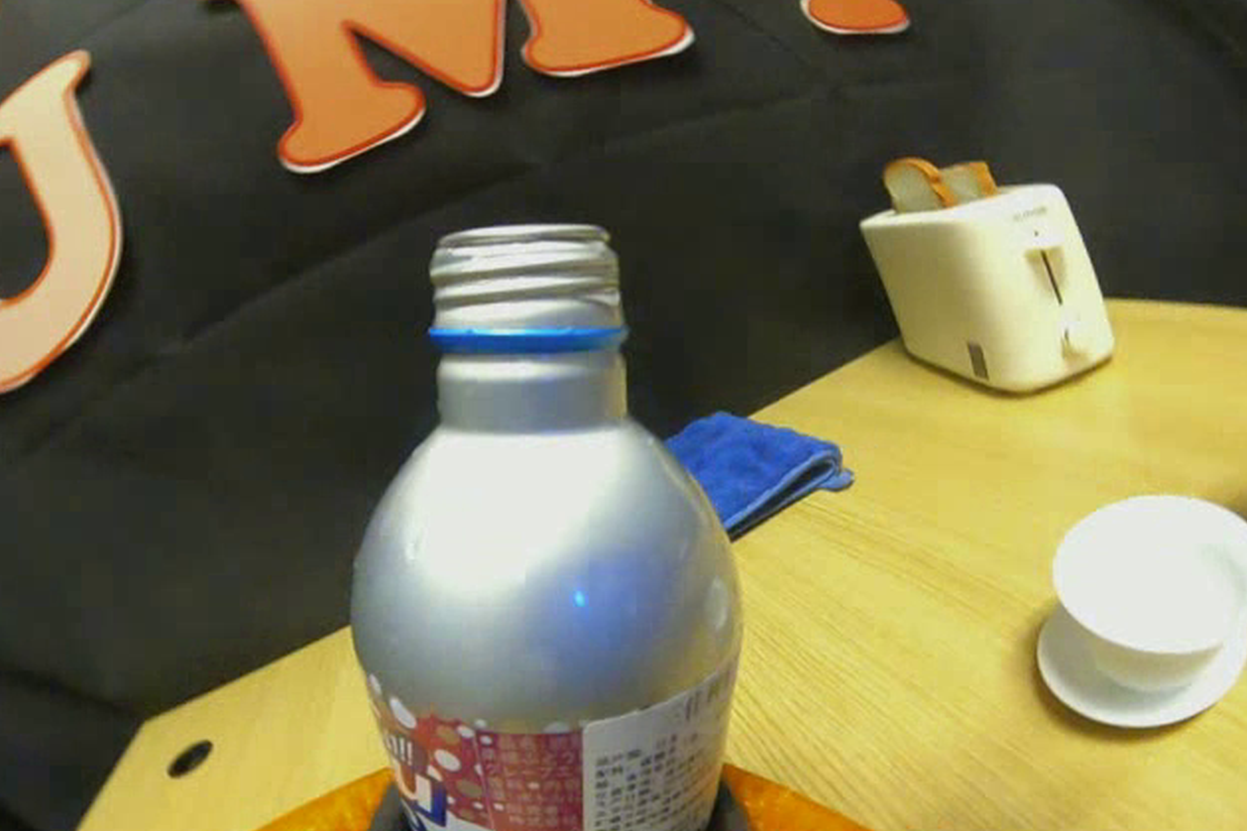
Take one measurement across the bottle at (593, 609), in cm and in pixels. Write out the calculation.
Real span: about 5.7 cm
Edges: (351, 609), (738, 609)
Span in pixels = 738 - 351 = 387 px
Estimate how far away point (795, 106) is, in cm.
46.7
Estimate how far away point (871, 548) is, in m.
0.314
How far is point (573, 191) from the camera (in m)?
0.459
